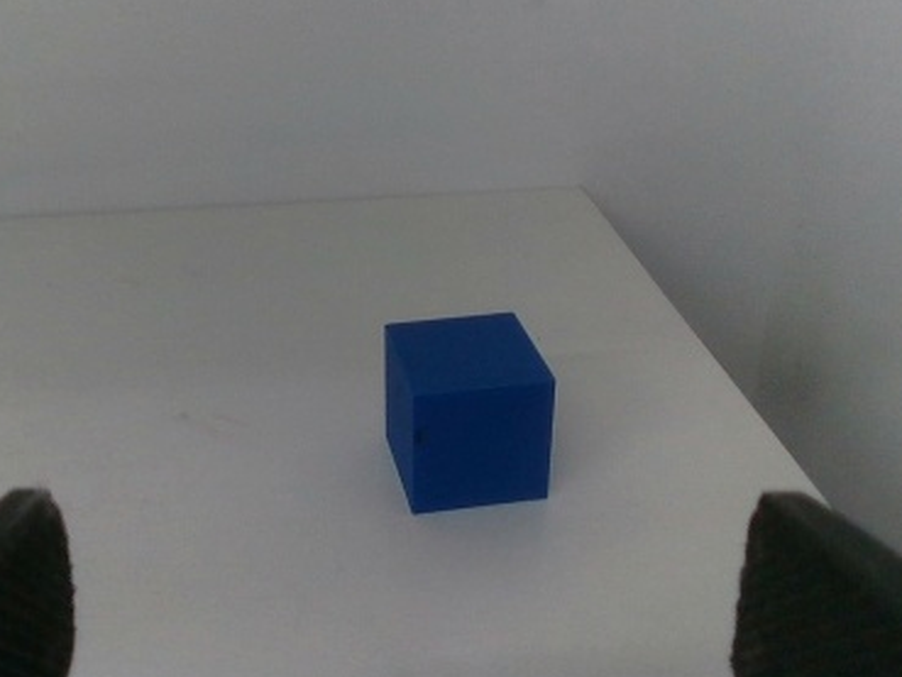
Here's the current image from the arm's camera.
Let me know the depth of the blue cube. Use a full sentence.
The blue cube has a depth from the camera of 380 millimeters.

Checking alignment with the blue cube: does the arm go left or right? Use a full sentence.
In this image, the blue cube sits on the gripper's right.

